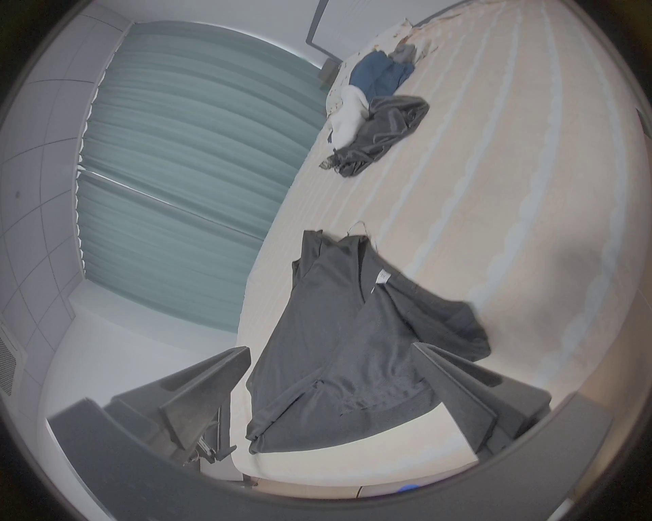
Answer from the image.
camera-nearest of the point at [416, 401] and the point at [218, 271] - The point at [416, 401]
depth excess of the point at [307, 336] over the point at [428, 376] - 0.24 m
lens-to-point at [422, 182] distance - 0.20 m
